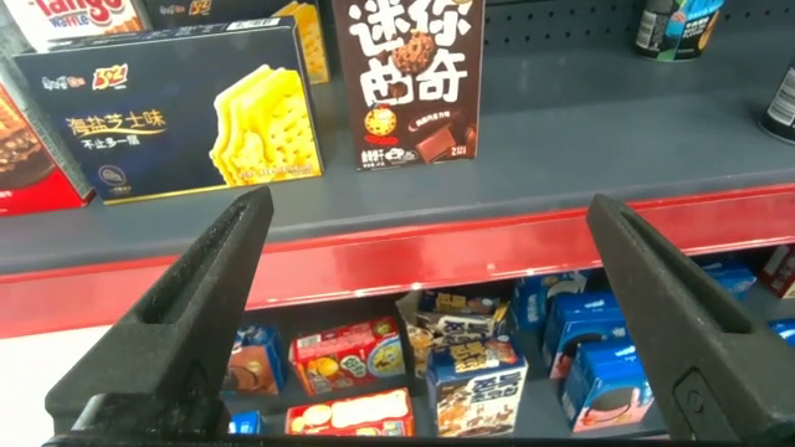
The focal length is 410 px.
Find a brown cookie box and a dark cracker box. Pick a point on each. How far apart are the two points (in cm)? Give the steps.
Brown cookie box: at (410, 75), depth ≈ 25.7 cm
Dark cracker box: at (186, 112), depth ≈ 25.8 cm
Gap across the image ≈ 14.5 cm
Depth gap = 25.8 − 25.7 = 0.1 cm
Total distance = √(gap across the image² + depth gap²) = √(14.5² + 0.1²) = 14.5 cm
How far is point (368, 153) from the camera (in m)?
0.29
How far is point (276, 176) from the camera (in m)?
0.29
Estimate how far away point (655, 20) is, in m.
0.41
